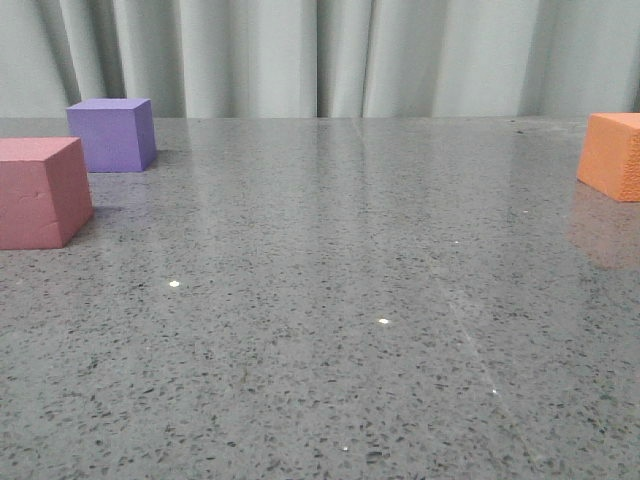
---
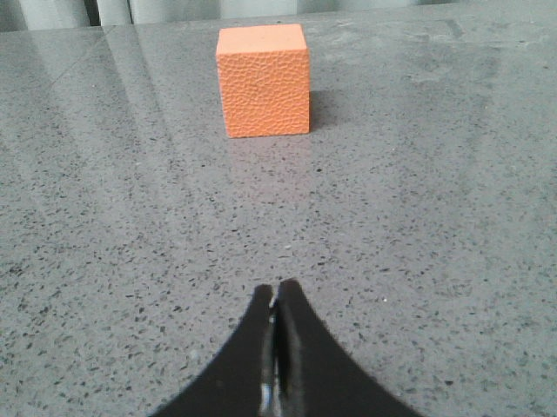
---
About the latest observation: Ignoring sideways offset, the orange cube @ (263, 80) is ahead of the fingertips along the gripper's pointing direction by 0.194 m.
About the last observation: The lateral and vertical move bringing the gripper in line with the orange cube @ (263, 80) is 0.013 m to the left and 0.045 m up.
